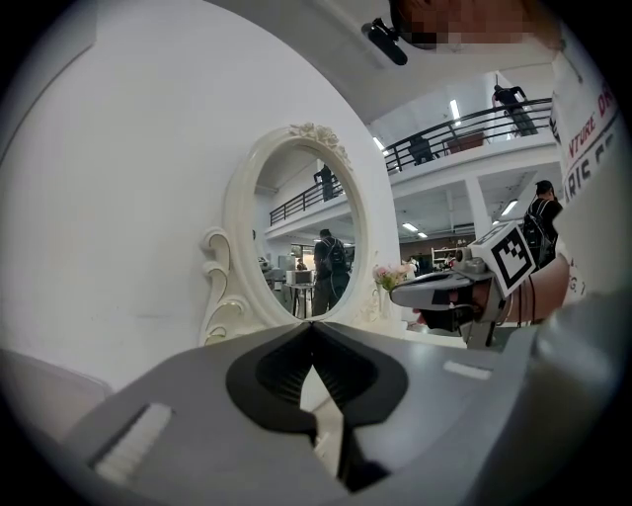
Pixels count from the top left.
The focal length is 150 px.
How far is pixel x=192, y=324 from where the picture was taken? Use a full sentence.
The distance between the lens and pixel x=192, y=324 is 22.7 cm.
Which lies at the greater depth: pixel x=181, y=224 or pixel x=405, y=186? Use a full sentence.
Out of pixel x=181, y=224 and pixel x=405, y=186, the one further from the camera is pixel x=405, y=186.
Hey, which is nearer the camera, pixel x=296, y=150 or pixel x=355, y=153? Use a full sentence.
Of the two, pixel x=296, y=150 and pixel x=355, y=153, the one nearest the camera is pixel x=296, y=150.
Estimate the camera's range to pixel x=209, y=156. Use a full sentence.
The distance between the lens and pixel x=209, y=156 is 27.0 cm.
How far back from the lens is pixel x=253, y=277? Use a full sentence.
The depth of pixel x=253, y=277 is 27.6 cm.
